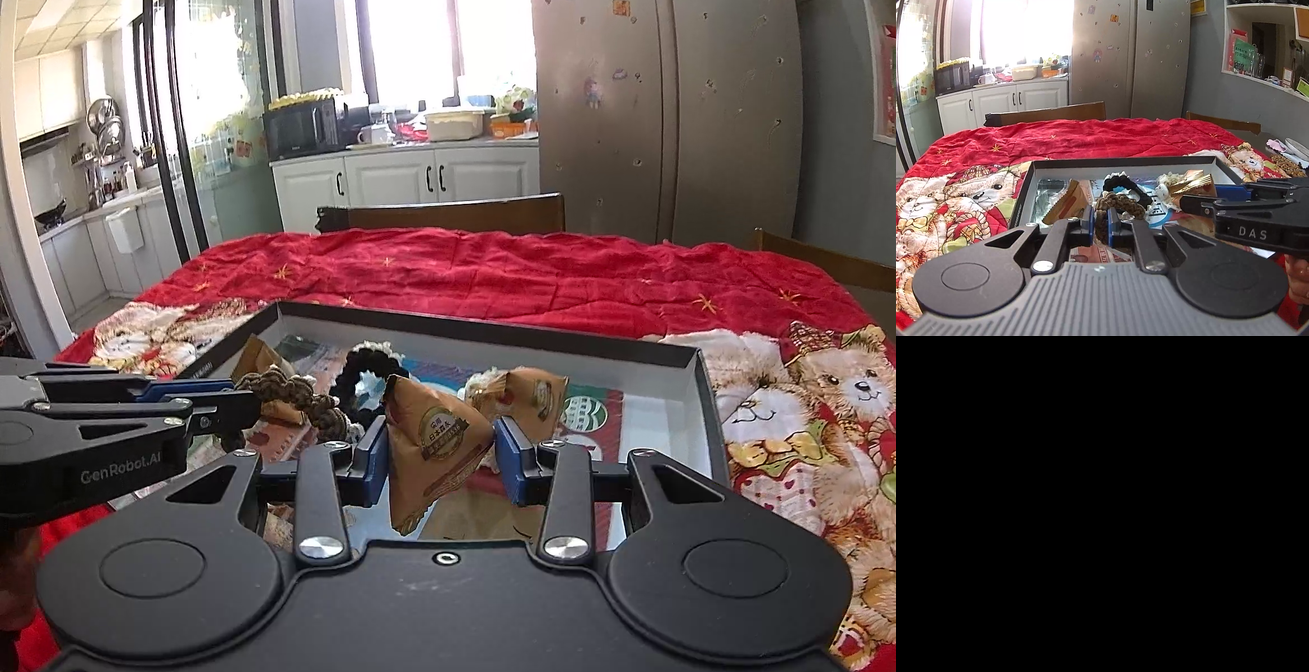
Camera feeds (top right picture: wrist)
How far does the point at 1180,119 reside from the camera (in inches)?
23.62

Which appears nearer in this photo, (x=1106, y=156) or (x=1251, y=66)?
(x=1106, y=156)

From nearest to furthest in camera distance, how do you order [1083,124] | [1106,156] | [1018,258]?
1. [1018,258]
2. [1106,156]
3. [1083,124]

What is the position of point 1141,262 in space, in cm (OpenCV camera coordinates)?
(1.5, 3.6, 6.3)

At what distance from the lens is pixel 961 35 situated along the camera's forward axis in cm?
132.4

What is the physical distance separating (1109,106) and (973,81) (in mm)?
1301

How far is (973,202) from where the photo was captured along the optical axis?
23.8cm

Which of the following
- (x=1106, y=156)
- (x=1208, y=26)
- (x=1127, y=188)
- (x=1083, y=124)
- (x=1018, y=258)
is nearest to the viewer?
(x=1018, y=258)

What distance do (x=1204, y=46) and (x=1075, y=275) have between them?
163.9cm

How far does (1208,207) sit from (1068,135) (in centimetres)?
36.1

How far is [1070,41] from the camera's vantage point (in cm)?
117.1

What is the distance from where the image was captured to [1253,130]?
0.728 meters

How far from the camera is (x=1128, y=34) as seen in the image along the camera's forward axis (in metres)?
1.108

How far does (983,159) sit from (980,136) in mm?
118

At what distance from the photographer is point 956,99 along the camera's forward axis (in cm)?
136.2

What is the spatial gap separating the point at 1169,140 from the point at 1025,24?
2041 mm

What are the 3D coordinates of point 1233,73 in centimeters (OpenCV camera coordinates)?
(87.2, -59.5, 93.2)

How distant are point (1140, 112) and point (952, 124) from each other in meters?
1.786

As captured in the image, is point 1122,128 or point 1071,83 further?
point 1071,83

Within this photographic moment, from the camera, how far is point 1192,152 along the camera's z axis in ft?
1.324

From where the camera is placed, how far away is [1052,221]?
199mm

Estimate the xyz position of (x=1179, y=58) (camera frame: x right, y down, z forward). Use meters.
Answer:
(0.612, -0.825, 1.246)

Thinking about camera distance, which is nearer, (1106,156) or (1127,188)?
(1127,188)
